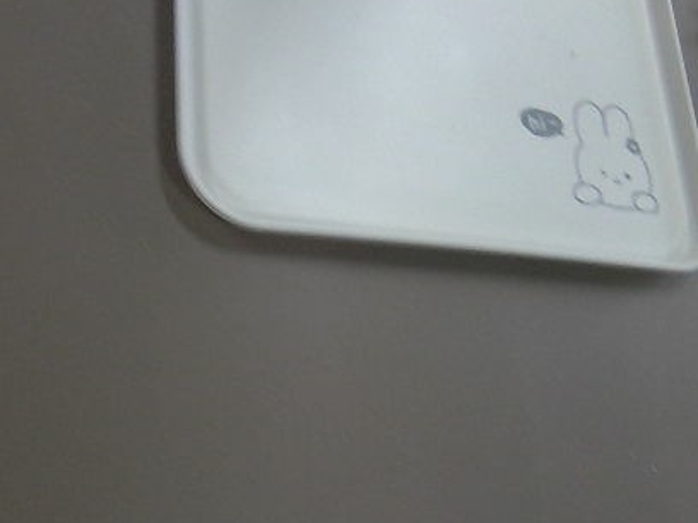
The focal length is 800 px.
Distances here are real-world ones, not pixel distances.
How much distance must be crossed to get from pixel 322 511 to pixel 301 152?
0.548 ft

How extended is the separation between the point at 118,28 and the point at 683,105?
1.132 ft

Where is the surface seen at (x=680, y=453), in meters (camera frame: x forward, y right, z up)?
(0.432, 0.175, -0.102)

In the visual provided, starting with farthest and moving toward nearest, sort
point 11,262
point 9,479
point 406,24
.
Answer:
point 406,24 > point 11,262 > point 9,479

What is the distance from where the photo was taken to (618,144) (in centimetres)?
47.8

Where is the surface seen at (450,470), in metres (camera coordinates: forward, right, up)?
(0.373, 0.047, -0.098)

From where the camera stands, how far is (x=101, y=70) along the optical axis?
1.169 feet

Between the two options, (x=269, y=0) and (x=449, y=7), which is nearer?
(x=269, y=0)

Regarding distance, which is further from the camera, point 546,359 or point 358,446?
point 546,359

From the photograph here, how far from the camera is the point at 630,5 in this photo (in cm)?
51.8

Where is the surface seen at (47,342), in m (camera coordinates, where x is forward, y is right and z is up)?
(0.314, -0.122, -0.033)

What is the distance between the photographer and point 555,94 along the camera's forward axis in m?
0.47

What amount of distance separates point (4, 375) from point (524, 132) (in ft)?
0.98

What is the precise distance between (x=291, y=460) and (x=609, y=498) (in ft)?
0.56

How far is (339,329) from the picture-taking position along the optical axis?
37.0 centimetres

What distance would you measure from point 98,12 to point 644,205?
1.041 feet

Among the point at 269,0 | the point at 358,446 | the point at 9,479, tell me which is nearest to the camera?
the point at 9,479

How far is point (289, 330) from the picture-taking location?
1.178 ft

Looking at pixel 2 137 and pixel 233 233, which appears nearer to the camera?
pixel 2 137

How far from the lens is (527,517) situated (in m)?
0.38

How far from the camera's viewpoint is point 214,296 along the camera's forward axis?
0.35 meters

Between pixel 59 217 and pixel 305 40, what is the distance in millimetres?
157

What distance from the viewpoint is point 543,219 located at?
43.7cm
